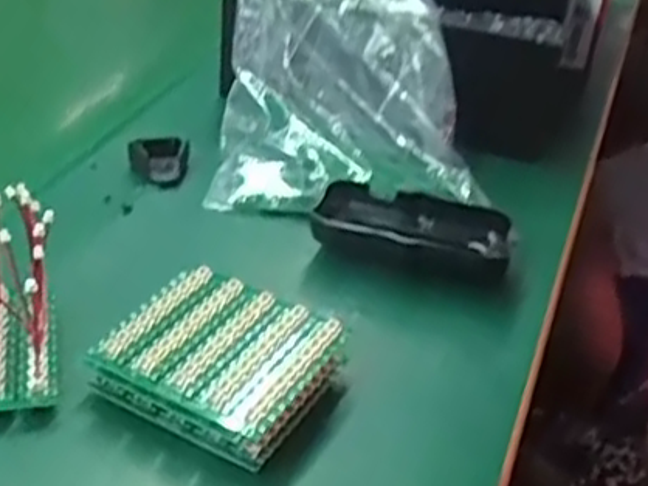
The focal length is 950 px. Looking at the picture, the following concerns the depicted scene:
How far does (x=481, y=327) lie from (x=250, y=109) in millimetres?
224

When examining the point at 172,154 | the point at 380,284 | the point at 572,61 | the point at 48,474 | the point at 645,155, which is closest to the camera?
the point at 48,474

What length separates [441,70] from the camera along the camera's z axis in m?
0.61

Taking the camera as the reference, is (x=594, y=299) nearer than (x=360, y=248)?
No

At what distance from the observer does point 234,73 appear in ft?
2.08

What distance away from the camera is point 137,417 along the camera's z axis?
1.365ft

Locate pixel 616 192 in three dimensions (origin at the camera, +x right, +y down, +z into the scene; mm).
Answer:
(308, -53, 1004)

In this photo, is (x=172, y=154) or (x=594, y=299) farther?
(x=594, y=299)

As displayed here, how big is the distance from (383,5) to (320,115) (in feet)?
0.28

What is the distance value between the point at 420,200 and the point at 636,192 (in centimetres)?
52.9

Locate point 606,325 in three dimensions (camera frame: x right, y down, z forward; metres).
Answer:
(0.340, 0.099, 1.145)

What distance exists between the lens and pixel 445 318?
495 mm

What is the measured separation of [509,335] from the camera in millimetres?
493

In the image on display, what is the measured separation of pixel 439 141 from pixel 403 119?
27mm

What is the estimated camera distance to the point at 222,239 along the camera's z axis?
0.56 meters

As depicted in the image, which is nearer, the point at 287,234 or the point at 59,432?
the point at 59,432

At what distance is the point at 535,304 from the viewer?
51.0 centimetres

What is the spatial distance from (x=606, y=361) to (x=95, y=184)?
785mm

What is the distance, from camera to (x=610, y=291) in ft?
3.63

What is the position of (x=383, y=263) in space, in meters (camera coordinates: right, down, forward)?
(0.033, 0.011, 0.522)

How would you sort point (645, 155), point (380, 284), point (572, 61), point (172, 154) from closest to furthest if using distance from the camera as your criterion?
point (380, 284) → point (172, 154) → point (572, 61) → point (645, 155)

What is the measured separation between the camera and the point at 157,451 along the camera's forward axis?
1.372ft

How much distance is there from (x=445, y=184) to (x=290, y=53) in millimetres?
137
